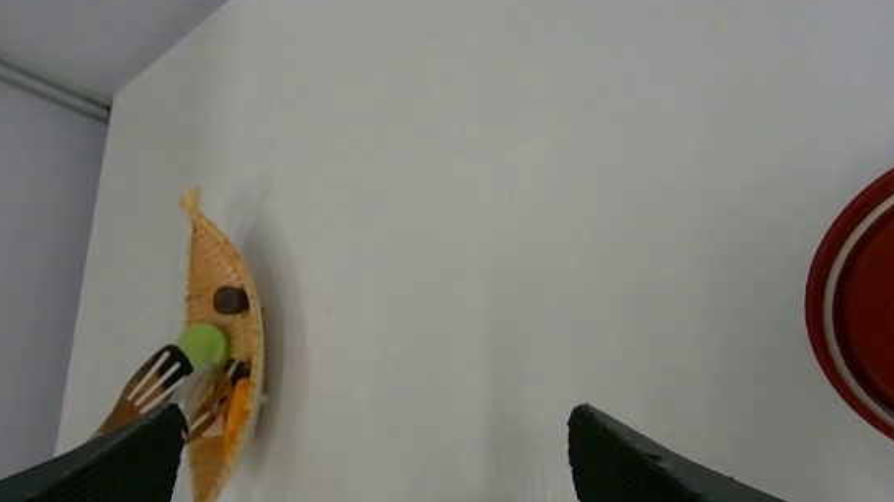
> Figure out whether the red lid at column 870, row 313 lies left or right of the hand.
Right
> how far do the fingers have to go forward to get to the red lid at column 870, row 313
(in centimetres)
~7.6 centimetres
